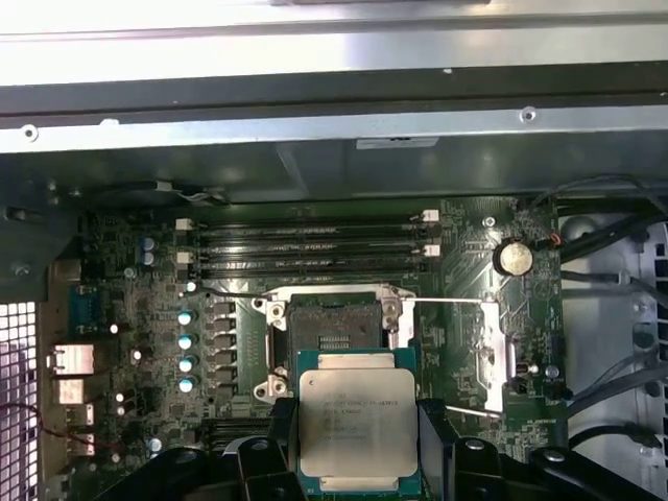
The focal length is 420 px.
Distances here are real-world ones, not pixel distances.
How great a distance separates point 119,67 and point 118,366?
204 mm

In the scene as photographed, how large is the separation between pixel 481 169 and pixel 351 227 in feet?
0.289

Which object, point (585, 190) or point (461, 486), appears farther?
point (585, 190)

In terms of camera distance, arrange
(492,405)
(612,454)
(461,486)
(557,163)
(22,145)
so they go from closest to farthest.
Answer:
(461,486) → (22,145) → (557,163) → (492,405) → (612,454)

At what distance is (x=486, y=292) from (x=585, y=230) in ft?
0.272

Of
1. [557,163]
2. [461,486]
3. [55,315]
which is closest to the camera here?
[461,486]

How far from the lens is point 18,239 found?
18.5cm

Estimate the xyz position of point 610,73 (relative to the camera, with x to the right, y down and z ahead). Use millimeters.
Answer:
(75, -49, 111)

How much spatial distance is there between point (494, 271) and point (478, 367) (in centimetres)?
6.0

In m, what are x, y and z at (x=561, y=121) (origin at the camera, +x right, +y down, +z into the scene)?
(0.063, -0.036, 0.112)

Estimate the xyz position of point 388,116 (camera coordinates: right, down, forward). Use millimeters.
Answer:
(16, -38, 113)

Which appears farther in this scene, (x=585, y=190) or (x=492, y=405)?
(x=585, y=190)

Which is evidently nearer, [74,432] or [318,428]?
[318,428]

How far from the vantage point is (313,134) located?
0.373ft

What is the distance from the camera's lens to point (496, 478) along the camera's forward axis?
95 millimetres

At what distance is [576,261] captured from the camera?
273 mm

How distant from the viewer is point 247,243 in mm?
261

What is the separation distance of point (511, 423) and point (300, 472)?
0.540 ft

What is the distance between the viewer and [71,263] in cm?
23.9

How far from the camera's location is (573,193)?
0.263 metres

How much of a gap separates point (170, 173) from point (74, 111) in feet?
0.288

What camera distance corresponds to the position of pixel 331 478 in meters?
0.150

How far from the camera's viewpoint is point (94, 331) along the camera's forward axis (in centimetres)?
25.7
